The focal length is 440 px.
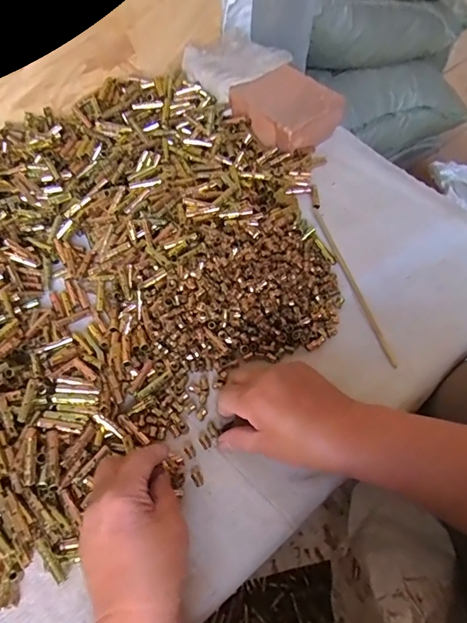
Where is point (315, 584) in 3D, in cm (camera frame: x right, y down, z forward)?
(12.2, 40.7, 65.5)

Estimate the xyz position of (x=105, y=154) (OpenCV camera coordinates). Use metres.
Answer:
(-0.168, -0.206, 0.576)

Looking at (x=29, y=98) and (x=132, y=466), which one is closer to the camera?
(x=132, y=466)

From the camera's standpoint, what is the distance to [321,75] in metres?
0.936

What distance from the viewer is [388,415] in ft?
1.112

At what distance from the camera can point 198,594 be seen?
1.122ft

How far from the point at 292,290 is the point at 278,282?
0.065 ft

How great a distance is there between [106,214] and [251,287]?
0.221 meters

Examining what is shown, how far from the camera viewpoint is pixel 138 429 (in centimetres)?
41.7

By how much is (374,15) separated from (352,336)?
28.18 inches

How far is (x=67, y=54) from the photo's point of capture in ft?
1.755

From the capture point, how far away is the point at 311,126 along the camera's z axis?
572 millimetres

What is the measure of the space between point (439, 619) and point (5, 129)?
0.680 m

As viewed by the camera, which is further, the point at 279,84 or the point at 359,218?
the point at 279,84

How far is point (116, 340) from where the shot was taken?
455mm

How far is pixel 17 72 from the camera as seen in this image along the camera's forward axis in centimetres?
51.4

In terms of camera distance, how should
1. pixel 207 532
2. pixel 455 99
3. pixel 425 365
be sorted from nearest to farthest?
1. pixel 207 532
2. pixel 425 365
3. pixel 455 99

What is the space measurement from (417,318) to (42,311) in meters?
0.407

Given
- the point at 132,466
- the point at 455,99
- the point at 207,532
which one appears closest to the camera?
the point at 132,466

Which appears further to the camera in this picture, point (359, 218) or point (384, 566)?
point (359, 218)

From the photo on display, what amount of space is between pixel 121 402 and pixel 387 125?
92.6cm

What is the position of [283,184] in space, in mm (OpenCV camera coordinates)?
(63, -161, 555)

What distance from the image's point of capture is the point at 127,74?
60.2 centimetres
